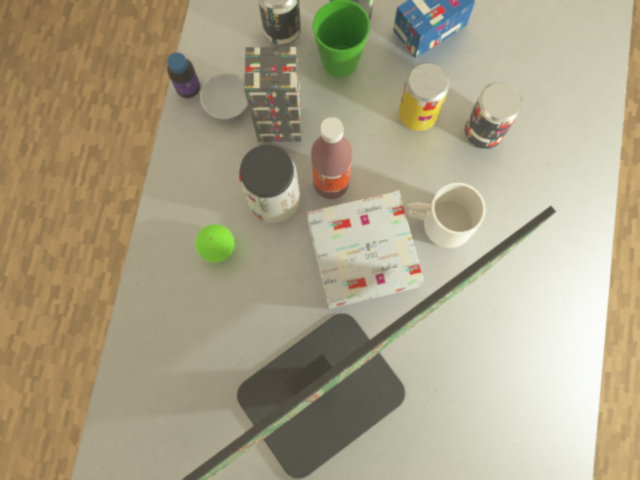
How far away from the viewer does the spot at pixel x=365, y=250 sit?
1: 22 in 2: 79 in 3: 42 in 4: 149 in
=> 3: 42 in
How far away from the viewer does the box at x=364, y=249 sit?
1: 125 in 2: 72 in 3: 42 in 4: 24 in
=> 3: 42 in
How far away from the viewer does the mug at x=452, y=213 sit?
1: 90 in 2: 45 in
=> 2: 45 in
How far away from the viewer does the cup at x=340, y=33 sit?
1: 179 in 2: 24 in 3: 46 in 4: 91 in
=> 3: 46 in
How far away from the viewer does the spot at pixel x=370, y=471 sit?
1: 155 in 2: 41 in 3: 80 in 4: 300 in
=> 2: 41 in
How far away from the viewer does the spot at pixel x=211, y=381 sit?
1: 22 in 2: 43 in
=> 2: 43 in
What is the depth value of the monitor at x=346, y=399?
1: 86 in 2: 42 in
=> 2: 42 in
does the camera sit more than 24 in from the spot at pixel x=280, y=370
1: Yes 2: No
=> 1: Yes
